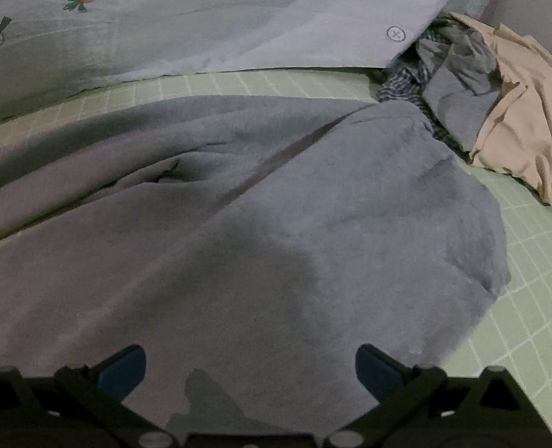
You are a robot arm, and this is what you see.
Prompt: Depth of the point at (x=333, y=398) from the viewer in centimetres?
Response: About 16.6 centimeters.

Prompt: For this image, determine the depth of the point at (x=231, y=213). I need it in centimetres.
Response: About 23.5 centimeters.

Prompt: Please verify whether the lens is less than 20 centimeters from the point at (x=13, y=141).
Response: No.

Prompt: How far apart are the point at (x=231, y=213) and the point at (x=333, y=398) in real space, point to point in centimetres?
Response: About 14.5 centimeters.

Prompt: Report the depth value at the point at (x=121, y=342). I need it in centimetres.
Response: About 17.2 centimeters.

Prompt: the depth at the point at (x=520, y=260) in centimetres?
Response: About 26.6 centimeters.

